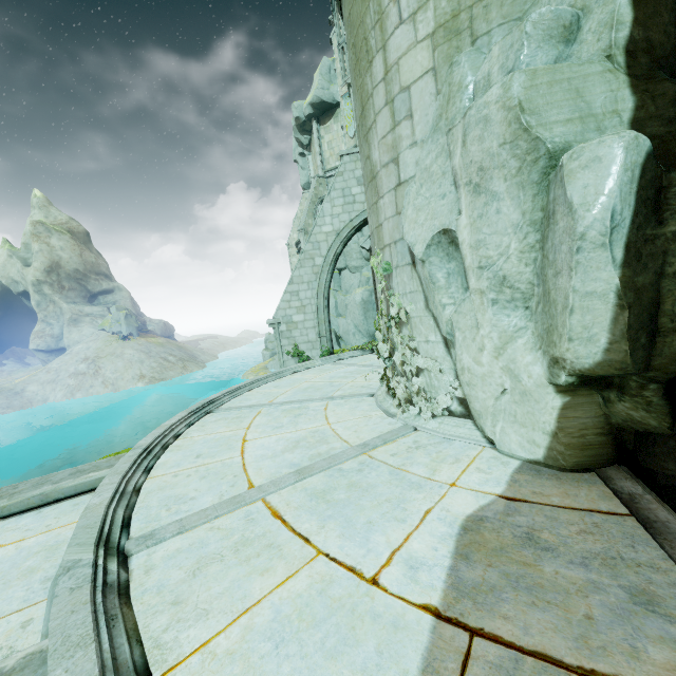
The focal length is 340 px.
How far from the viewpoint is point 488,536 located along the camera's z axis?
270 centimetres

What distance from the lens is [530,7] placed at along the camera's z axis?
139 inches

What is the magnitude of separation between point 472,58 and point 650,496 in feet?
15.5

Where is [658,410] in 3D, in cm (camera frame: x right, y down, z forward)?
(277, 62, 292)

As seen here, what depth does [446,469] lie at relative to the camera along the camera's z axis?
3787 millimetres

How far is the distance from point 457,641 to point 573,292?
2.51 meters

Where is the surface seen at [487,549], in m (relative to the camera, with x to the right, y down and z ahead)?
(1.13, 1.60, 2.56)

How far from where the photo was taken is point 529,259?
3170mm

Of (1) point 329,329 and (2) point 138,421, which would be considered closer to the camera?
(1) point 329,329

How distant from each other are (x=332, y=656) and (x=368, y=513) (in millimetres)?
1304

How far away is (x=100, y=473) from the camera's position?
4.64 meters

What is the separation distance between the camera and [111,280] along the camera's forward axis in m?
63.1

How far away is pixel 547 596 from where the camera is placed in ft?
6.95

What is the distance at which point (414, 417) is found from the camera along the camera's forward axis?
524cm

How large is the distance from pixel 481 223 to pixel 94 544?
467 cm

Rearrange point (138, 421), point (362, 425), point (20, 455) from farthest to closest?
point (138, 421)
point (20, 455)
point (362, 425)

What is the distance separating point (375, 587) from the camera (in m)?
2.35

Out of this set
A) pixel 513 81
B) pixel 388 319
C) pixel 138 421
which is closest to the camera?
pixel 513 81

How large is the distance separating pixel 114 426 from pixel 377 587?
42.8m

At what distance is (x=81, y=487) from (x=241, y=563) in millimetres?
3167

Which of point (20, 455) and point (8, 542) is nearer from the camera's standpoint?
point (8, 542)

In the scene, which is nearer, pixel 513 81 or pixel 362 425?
pixel 513 81

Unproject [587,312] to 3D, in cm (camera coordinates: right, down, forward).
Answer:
(196, -20, 265)
